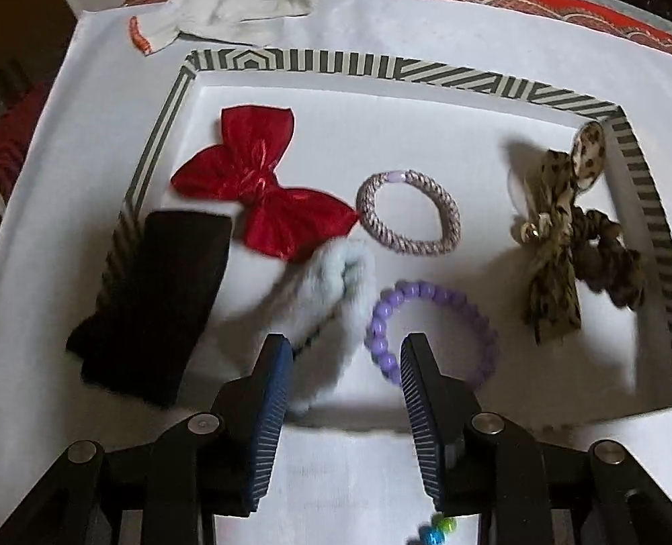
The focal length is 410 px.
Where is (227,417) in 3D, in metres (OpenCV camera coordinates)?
(-0.024, 0.032, 0.085)

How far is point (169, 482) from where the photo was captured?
63 mm

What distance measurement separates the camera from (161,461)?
6.9 centimetres

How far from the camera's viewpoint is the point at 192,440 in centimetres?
7.5

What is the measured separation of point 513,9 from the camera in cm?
35.0

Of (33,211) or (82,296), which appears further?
(33,211)

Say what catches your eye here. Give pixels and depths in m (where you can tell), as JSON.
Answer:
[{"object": "black band", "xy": [153, 300]}, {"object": "purple bead bracelet", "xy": [435, 327]}, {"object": "red bow", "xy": [261, 186], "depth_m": 0.222}, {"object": "striped-rim tray", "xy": [415, 68], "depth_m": 0.251}, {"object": "pink braided band", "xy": [408, 213]}]

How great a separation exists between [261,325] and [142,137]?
0.543 feet

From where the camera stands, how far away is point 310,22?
0.317m

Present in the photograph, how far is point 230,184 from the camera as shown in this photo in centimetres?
22.2

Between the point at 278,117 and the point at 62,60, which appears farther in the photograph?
the point at 62,60

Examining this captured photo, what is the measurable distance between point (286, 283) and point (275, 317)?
0.046 metres

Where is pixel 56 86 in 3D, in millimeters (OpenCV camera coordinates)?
(-264, -167, 292)

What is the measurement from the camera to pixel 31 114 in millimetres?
686

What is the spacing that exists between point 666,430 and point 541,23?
15.92 inches

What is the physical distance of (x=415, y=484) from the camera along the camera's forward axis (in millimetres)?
187

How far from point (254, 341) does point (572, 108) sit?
27.8cm

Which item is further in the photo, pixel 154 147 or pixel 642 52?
pixel 642 52
